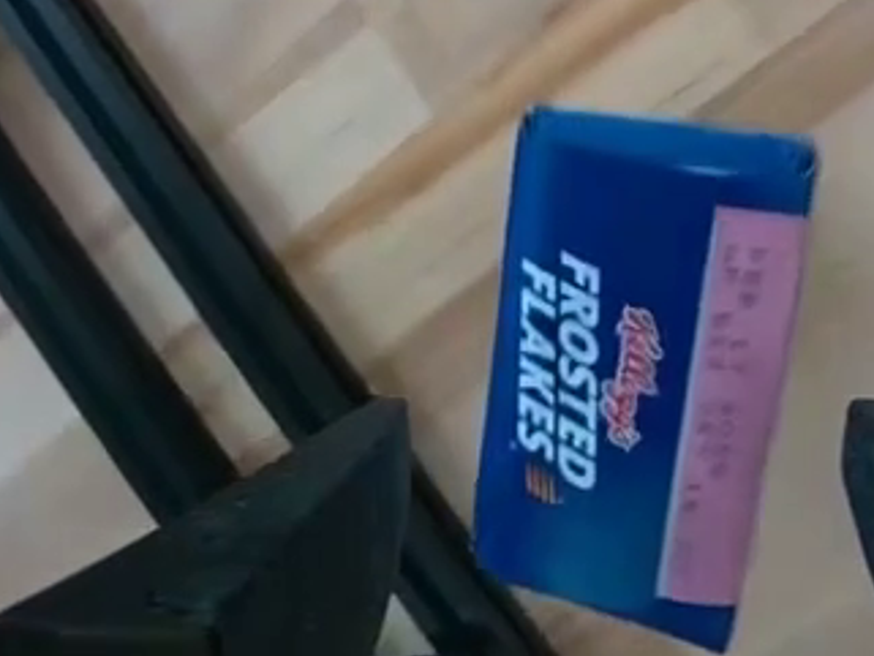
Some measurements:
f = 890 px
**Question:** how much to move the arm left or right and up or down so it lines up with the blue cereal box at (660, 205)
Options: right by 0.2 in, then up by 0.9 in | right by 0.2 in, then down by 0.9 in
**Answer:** right by 0.2 in, then up by 0.9 in

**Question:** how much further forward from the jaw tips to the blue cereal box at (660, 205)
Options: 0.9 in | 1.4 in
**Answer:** 0.9 in

